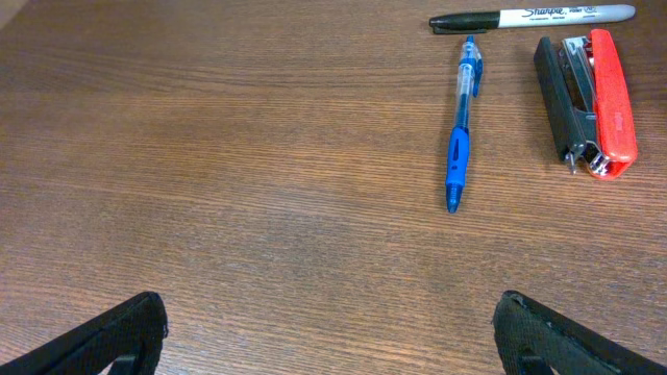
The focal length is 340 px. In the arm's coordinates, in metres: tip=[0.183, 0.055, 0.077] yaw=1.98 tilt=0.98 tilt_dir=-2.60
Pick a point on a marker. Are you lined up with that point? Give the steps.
Marker: pixel (462, 22)
Spot straight below the gripper: (366, 340)
Offset right in the picture ≈ 0.083 m
Offset up in the picture ≈ 0.221 m
Picture right, in the arm's axes = (cos(yaw), sin(yaw)) = (cos(1.98), sin(1.98)) = (-0.398, 0.917)
Picture up, in the arm's axes = (-sin(yaw), cos(yaw)) = (-0.917, -0.398)
Move = offset right * picture right + offset up * picture up = 0.083 * (-0.398, 0.917) + 0.221 * (-0.917, -0.398) = (-0.236, -0.012) m
Goal = tip + move = (0.183, 0.055) + (-0.236, -0.012) = (-0.053, 0.043) m
Length of the move = sqrt((-0.236)^2 + (-0.012)^2) = 0.236 m
Lined up (within 0.02 m)? 0.236 >= 0.02, so no
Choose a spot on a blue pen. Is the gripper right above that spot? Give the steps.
Blue pen: pixel (471, 68)
Spot straight below the gripper: (366, 340)
Offset right in the picture ≈ 0.081 m
Offset up in the picture ≈ 0.171 m
Picture right, in the arm's axes = (cos(yaw), sin(yaw)) = (cos(1.98), sin(1.98)) = (-0.398, 0.917)
Picture up, in the arm's axes = (-sin(yaw), cos(yaw)) = (-0.917, -0.398)
Move = offset right * picture right + offset up * picture up = 0.081 * (-0.398, 0.917) + 0.171 * (-0.917, -0.398) = (-0.189, 0.006) m
Goal = tip + move = (0.183, 0.055) + (-0.189, 0.006) = (-0.006, 0.061) m
Length of the move = sqrt((-0.189)^2 + 0.006^2) = 0.189 m
Lined up (within 0.02 m)? 0.189 >= 0.02, so no
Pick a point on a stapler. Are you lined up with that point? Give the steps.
Stapler: pixel (577, 64)
Spot straight below the gripper: (366, 340)
Offset right in the picture ≈ 0.140 m
Offset up in the picture ≈ 0.154 m
Picture right, in the arm's axes = (cos(yaw), sin(yaw)) = (cos(1.98), sin(1.98)) = (-0.398, 0.917)
Picture up, in the arm's axes = (-sin(yaw), cos(yaw)) = (-0.917, -0.398)
Move = offset right * picture right + offset up * picture up = 0.140 * (-0.398, 0.917) + 0.154 * (-0.917, -0.398) = (-0.197, 0.067) m
Goal = tip + move = (0.183, 0.055) + (-0.197, 0.067) = (-0.014, 0.122) m
Length of the move = sqrt((-0.197)^2 + 0.067^2) = 0.208 m
Lined up (within 0.02 m)? 0.208 >= 0.02, so no
